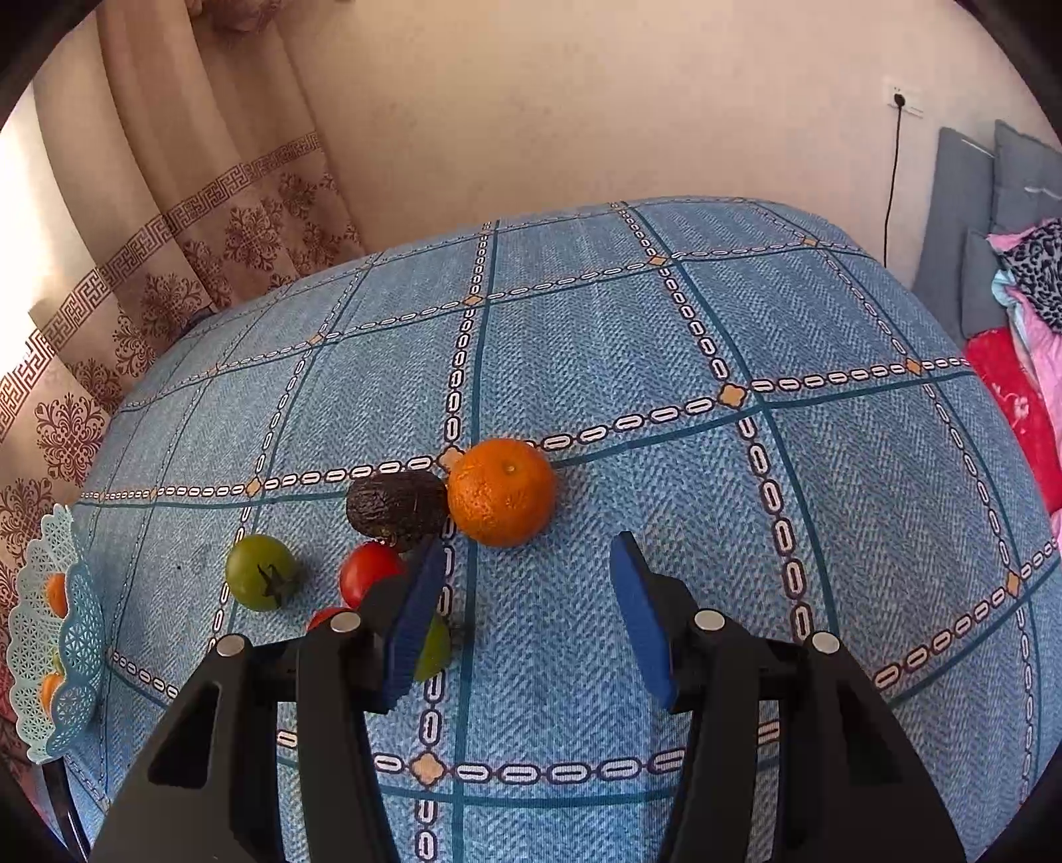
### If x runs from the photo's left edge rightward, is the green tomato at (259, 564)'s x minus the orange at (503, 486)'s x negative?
yes

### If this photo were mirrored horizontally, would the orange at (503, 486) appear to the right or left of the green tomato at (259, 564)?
left

